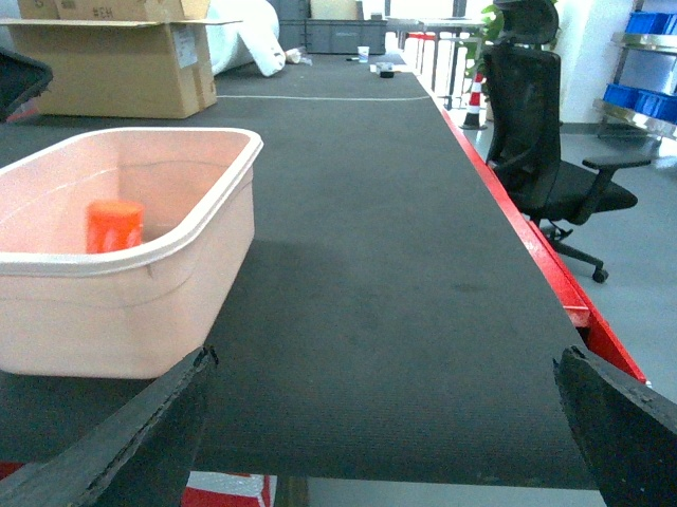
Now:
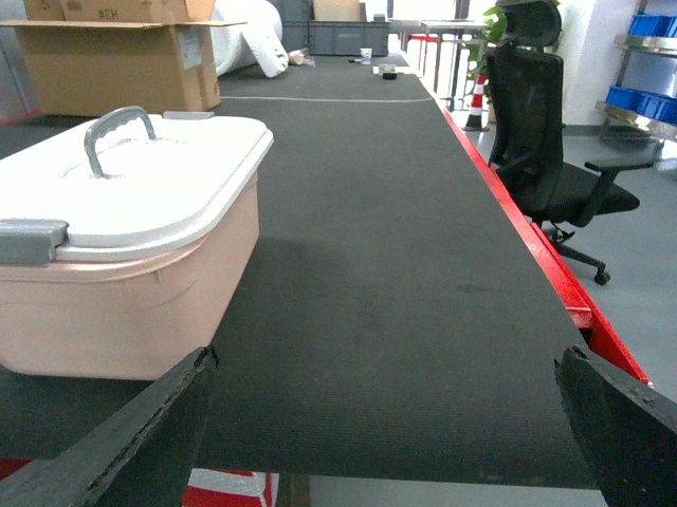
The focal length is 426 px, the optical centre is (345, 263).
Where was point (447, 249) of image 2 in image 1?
[445, 248]
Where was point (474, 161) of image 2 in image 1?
[471, 159]
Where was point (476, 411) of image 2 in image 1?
[473, 411]
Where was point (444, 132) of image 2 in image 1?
[442, 131]
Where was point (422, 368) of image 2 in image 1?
[419, 368]
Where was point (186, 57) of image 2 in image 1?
[182, 56]
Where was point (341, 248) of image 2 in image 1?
[337, 248]
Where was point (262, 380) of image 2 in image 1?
[258, 382]
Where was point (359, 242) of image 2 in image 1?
[355, 241]
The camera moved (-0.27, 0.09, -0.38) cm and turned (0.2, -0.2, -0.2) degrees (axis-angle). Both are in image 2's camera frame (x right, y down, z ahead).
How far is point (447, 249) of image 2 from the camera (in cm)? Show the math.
In image 1: (445, 248)
Lens distortion: small
Corrected for the turn = (445, 248) rotated by (-0.2, 0.2, 0.2) degrees = (447, 250)
Parallax in y = 250 - 249 = 1 px, too small to triangulate
Depth: about 59.7 cm
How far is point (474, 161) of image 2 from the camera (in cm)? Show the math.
In image 1: (471, 159)
Lens distortion: small
Corrected for the turn = (471, 159) rotated by (-0.2, 0.2, 0.2) degrees = (473, 161)
Parallax in x = 473 - 474 = -1 px, too small to triangulate
Depth: about 94.3 cm
